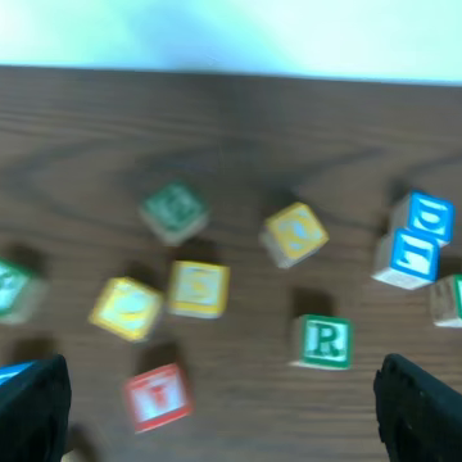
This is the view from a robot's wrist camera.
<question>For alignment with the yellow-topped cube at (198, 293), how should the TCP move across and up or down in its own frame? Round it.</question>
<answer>Left by 1 cm and down by 8 cm</answer>
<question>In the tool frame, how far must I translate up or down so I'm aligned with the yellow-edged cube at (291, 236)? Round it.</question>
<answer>Down by 5 cm</answer>
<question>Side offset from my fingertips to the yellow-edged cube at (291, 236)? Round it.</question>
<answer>Right by 5 cm</answer>
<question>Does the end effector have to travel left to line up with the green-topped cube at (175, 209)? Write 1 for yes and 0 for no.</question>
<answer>1</answer>
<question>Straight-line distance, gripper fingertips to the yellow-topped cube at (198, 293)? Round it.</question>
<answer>Roughly 16 cm</answer>
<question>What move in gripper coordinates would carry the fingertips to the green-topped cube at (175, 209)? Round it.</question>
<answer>Left by 3 cm, down by 4 cm and forward by 18 cm</answer>
